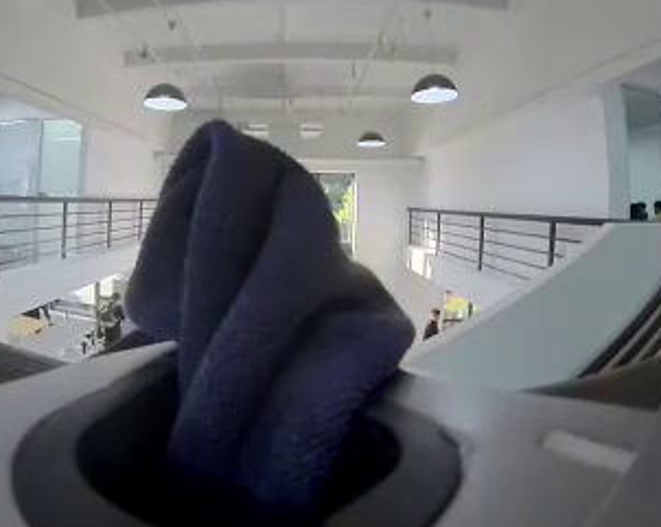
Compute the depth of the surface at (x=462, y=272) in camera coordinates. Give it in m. Roughly 5.012m from the viewpoint.
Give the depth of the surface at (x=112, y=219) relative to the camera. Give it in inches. Somewhere near 183.0in.
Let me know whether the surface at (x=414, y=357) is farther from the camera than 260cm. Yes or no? no
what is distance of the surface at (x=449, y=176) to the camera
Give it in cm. That's 562.2cm.
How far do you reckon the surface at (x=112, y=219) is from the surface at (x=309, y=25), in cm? Around 431.9cm, point to point.
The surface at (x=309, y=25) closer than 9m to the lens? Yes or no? yes
